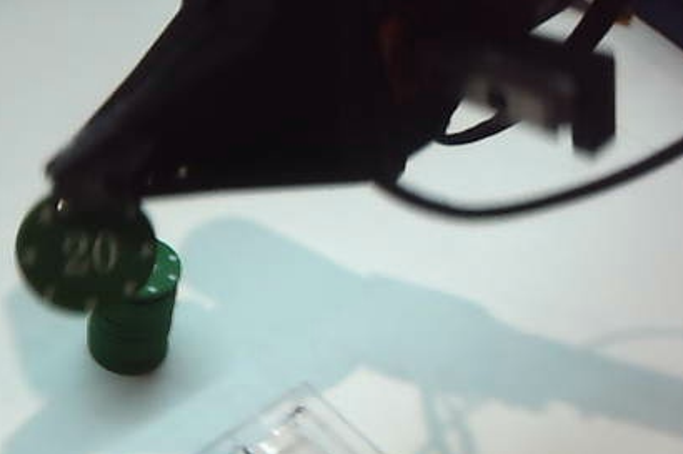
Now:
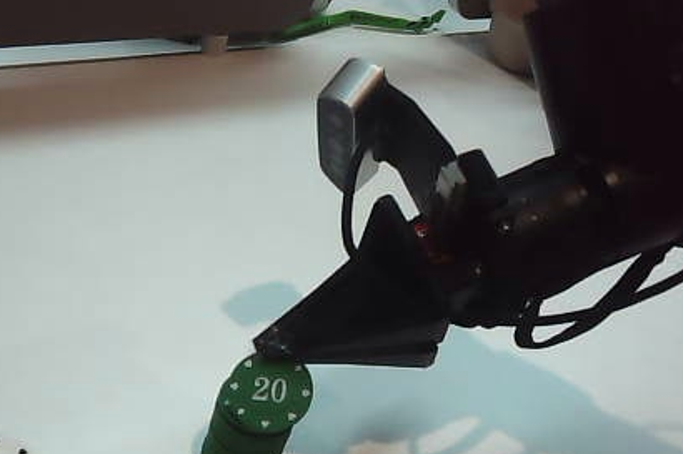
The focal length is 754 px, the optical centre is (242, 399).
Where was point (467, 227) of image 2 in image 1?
moved
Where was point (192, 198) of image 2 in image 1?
[50, 64]
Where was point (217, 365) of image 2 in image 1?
hidden
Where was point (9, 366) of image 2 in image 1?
out of view
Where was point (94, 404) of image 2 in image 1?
out of view
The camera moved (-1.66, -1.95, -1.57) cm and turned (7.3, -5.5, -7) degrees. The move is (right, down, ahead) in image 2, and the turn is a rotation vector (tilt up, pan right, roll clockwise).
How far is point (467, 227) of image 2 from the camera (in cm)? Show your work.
Same point in image 1: it moved, so can't triangulate
Depth by eye ≈ 30.6 cm
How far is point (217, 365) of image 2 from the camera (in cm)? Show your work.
Same point in image 1: hidden, so can't triangulate
Depth by eye ≈ 43.6 cm
